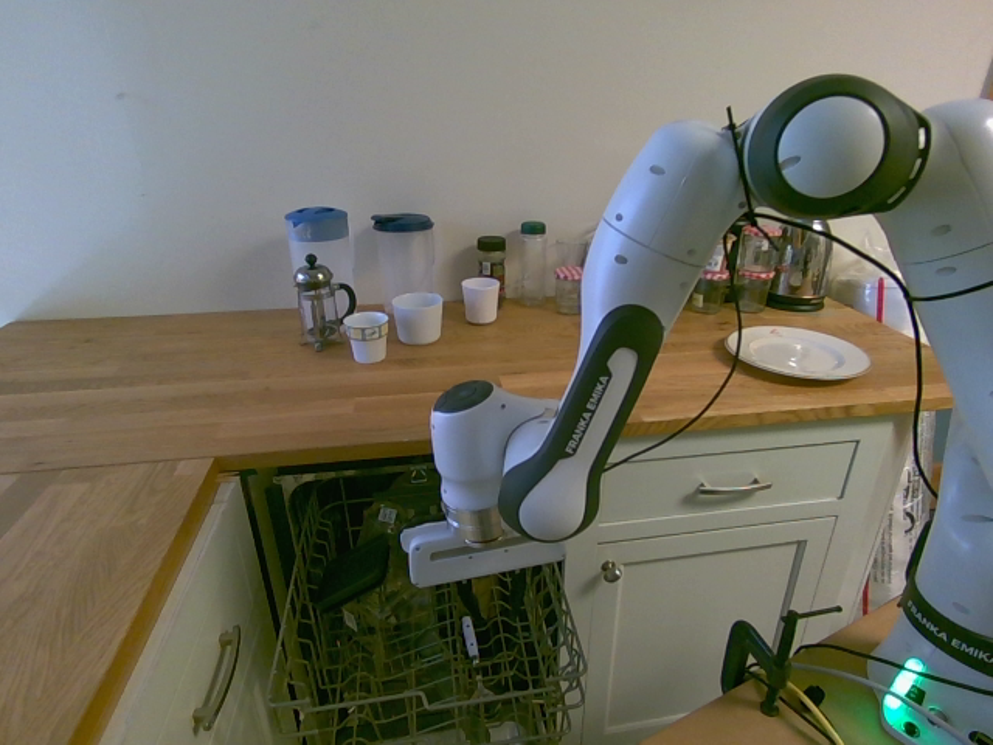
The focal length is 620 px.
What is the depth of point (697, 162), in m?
0.531
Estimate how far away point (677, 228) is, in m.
0.547
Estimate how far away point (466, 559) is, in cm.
75.5
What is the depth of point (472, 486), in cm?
68.4
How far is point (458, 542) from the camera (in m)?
0.743
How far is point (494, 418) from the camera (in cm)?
66.6
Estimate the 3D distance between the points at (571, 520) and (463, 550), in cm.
20.7
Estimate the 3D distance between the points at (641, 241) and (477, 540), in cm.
38.3
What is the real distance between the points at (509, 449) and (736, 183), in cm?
33.9
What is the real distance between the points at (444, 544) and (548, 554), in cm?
13.1
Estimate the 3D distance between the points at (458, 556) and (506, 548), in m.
0.059
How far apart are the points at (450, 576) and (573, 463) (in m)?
0.278
